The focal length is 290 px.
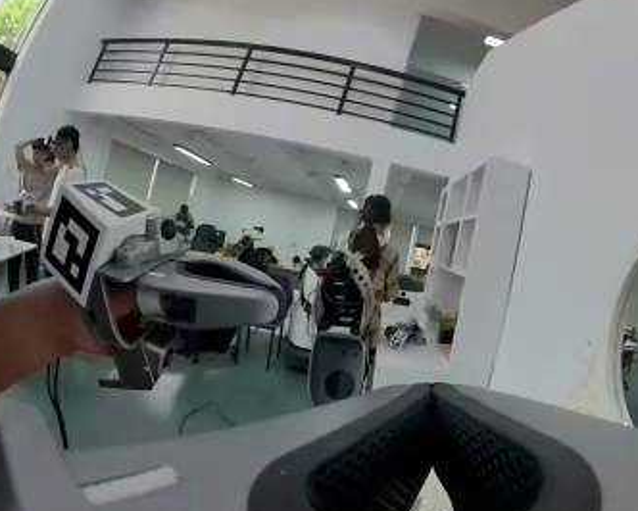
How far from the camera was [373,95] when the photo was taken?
3614 mm

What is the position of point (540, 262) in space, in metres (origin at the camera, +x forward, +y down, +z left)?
(0.998, 0.044, -0.930)

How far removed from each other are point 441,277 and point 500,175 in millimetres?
906

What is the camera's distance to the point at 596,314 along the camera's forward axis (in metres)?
0.595

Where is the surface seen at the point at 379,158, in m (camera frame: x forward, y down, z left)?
(3.512, -1.221, -0.706)

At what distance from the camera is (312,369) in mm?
1642

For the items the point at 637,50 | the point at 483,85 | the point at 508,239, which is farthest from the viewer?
the point at 483,85

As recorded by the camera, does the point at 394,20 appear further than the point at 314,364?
Yes

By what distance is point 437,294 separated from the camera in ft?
6.418

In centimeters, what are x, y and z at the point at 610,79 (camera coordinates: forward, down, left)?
(59.7, -67.9, -101.6)

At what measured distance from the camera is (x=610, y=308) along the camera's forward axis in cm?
53.2

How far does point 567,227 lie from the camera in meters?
0.824

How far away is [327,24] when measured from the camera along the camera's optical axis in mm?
3857

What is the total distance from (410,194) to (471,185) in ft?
11.580

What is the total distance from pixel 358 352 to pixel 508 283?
2.911ft

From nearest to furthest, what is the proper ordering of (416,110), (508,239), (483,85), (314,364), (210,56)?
(508,239), (314,364), (483,85), (416,110), (210,56)

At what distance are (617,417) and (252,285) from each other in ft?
3.034

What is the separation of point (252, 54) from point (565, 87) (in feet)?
14.316

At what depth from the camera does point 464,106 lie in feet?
11.013

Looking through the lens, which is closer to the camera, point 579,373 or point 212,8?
point 579,373

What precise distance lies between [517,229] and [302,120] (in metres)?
3.265

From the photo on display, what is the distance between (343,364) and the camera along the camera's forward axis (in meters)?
1.611
